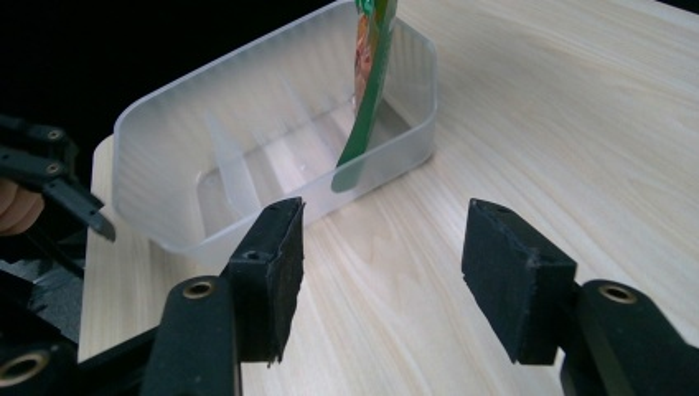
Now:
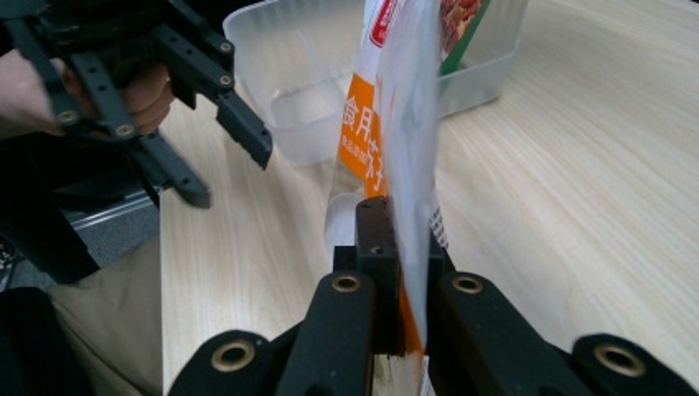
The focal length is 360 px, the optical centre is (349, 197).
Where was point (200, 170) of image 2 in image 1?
[122, 276]
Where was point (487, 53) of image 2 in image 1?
[414, 106]
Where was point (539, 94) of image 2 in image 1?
[477, 147]
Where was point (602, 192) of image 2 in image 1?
hidden
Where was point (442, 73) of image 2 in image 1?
[349, 157]
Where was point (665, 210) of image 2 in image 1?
hidden
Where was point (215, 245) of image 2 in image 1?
hidden
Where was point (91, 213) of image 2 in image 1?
hidden
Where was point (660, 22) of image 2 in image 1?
[614, 34]
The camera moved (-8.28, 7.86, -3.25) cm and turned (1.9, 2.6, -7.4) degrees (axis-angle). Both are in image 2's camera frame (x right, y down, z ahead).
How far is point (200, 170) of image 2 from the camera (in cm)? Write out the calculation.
In image 1: (122, 276)
Lens distortion: small
With the camera's turn undone = (122, 276) rotated by (-1.9, -2.6, 7.4) degrees = (87, 259)
Shift in x = 87 - 200 = -113 px
Pixels from centre = 87 - 349 = -262 px
Depth = (focal length * move right - pixels from centre * move ahead) / shift = (360 * (-8.28) - (-262) * (-3.25)) / (-113) = (-2980.8 - 851.5) / (-113) = -3832.3 / (-113) = 33.9 cm
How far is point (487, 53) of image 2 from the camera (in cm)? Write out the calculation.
In image 1: (414, 106)
Lens distortion: small
With the camera's turn undone = (414, 106) rotated by (-1.9, -2.6, 7.4) degrees = (407, 127)
Shift in x = 407 - 487 = -80 px
Pixels from centre = 407 - 349 = 58 px
Depth = (focal length * move right - pixels from centre * move ahead) / shift = (360 * (-8.28) - 58 * (-3.25)) / (-80) = (-2980.8 - (-188.5)) / (-80) = -2792.3 / (-80) = 34.9 cm
